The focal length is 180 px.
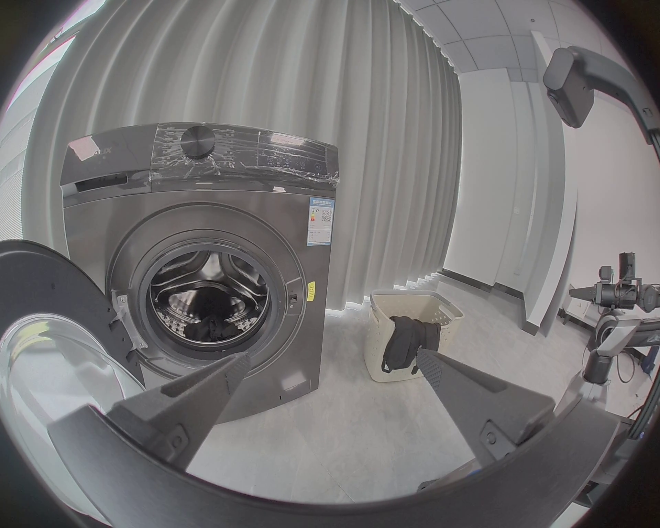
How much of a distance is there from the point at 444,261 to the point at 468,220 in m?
0.642

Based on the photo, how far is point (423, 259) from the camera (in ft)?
5.620

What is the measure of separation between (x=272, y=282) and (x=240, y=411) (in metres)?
0.479

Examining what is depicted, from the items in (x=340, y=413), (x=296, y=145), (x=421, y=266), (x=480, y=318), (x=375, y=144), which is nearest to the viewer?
(x=296, y=145)

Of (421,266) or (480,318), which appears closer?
(480,318)

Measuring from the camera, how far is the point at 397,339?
53.1 centimetres

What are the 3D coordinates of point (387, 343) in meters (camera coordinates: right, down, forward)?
(0.206, 0.282, 0.580)

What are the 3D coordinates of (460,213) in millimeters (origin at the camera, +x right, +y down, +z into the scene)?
(1697, -645, 1944)

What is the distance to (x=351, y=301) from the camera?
1.302 m

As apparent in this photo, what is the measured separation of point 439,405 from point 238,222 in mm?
956

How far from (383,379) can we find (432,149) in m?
1.823

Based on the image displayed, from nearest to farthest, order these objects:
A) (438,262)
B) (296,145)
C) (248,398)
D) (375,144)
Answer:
(296,145) < (248,398) < (375,144) < (438,262)

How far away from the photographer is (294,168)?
32.4 cm

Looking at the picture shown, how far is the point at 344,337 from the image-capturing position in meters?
0.977

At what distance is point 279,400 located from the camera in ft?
1.707

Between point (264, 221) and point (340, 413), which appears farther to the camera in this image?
point (340, 413)

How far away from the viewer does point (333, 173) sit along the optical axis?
0.375 meters

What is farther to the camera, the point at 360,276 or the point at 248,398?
the point at 360,276

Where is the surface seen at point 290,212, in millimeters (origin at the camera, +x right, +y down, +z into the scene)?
(-80, -105, 360)

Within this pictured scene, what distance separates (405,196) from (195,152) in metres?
1.355

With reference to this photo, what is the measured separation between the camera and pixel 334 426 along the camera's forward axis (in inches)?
19.25

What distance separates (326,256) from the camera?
44.6 cm

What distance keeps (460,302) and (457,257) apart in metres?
0.882
